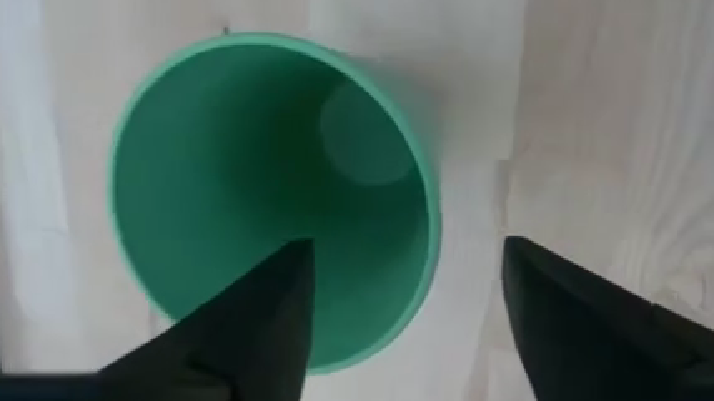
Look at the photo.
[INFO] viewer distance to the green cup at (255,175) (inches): 7
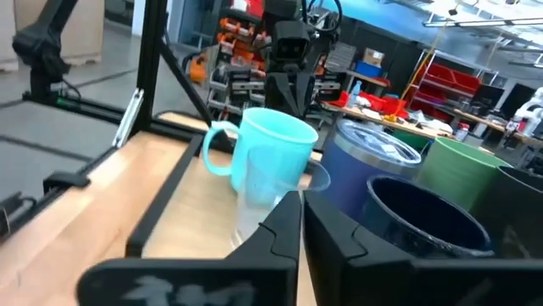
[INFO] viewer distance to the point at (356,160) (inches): 11
